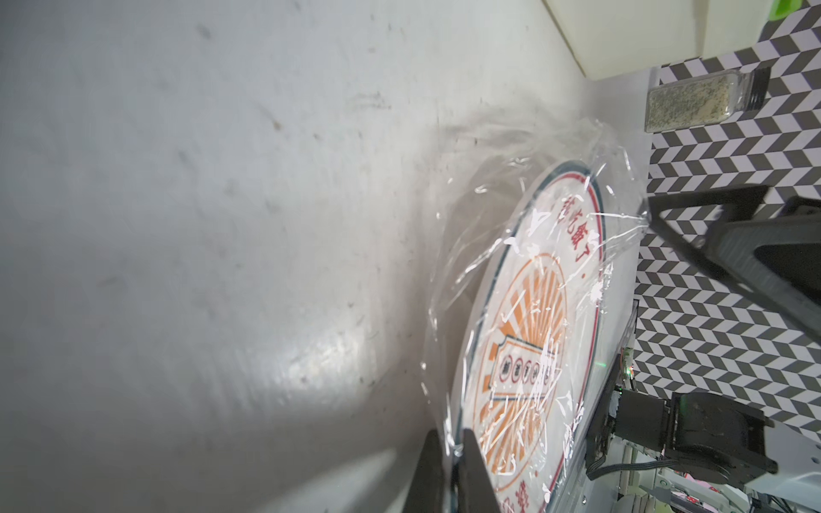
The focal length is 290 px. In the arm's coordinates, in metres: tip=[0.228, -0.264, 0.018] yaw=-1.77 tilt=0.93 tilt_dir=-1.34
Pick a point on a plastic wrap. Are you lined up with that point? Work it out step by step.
Plastic wrap: pixel (545, 223)
Where the gripper would land if lowered vertically: (419, 424)
Error right in the image: about 0.066 m
Error up in the image: about 0.061 m
Image right, in the arm's axes = (cos(yaw), sin(yaw)) = (cos(-1.77), sin(-1.77)) = (-0.198, -0.980)
Image up, in the arm's axes = (-sin(yaw), cos(yaw)) = (0.980, -0.198)
Move = error right * image right + error up * image up = 0.066 * (-0.198, -0.980) + 0.061 * (0.980, -0.198) = (0.047, -0.077) m
Target = tip + move = (0.228, -0.264) + (0.047, -0.077) = (0.275, -0.341) m
Distance to move = sqrt(0.047^2 + (-0.077)^2) = 0.090 m
Lined up (within 0.02 m)? 0.090 >= 0.02, so no
